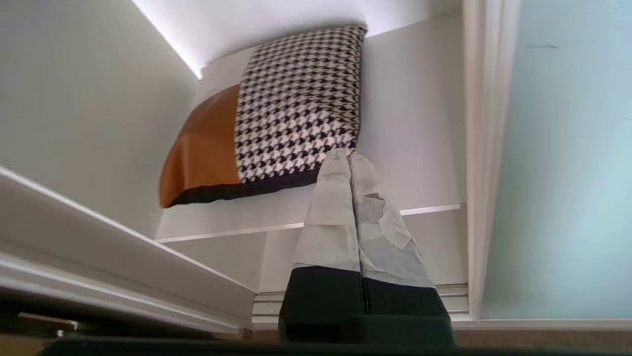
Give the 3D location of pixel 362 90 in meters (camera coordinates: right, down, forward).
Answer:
(0.096, -0.197, 0.697)

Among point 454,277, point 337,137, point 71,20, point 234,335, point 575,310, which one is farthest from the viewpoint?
point 234,335

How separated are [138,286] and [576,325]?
102.5cm

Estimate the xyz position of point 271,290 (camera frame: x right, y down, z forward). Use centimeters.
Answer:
(-15.4, 36.4, 105.8)

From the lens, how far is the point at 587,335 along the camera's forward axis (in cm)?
77.6

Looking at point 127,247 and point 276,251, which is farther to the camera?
point 276,251

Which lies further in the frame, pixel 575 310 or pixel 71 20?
pixel 575 310

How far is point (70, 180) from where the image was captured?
54.8cm

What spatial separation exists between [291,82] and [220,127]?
0.153 meters

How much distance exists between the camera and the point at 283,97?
0.554 meters

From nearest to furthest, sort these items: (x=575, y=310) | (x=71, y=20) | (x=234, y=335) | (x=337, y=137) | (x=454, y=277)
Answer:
(x=337, y=137)
(x=71, y=20)
(x=575, y=310)
(x=454, y=277)
(x=234, y=335)

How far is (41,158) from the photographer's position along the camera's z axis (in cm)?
51.0

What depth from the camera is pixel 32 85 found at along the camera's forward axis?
20.08 inches

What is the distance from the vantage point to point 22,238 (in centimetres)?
49.0

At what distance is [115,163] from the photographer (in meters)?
0.633

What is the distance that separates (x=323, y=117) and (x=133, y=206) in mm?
451

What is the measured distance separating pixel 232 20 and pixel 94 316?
0.781 metres

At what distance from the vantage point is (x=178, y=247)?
0.767 m

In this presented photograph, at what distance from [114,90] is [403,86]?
596 mm

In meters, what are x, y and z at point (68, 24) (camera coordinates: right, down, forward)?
(-0.457, -0.285, 0.574)

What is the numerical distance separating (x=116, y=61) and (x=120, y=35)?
65 mm

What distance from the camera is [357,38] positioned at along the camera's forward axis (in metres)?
0.711

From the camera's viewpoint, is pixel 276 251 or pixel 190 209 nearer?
pixel 190 209
